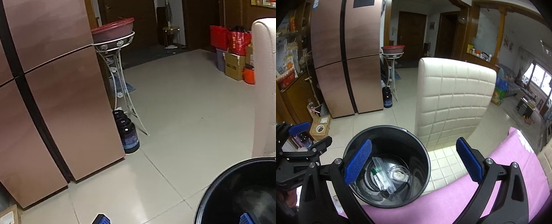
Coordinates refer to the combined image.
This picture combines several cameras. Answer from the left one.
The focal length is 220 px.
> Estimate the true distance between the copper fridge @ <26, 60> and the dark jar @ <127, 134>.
83.6cm
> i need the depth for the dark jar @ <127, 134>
149.5cm
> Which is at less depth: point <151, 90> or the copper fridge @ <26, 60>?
the copper fridge @ <26, 60>
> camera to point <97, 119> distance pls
126.8cm
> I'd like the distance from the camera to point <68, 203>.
124.5cm
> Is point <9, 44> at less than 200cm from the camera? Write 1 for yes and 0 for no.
1
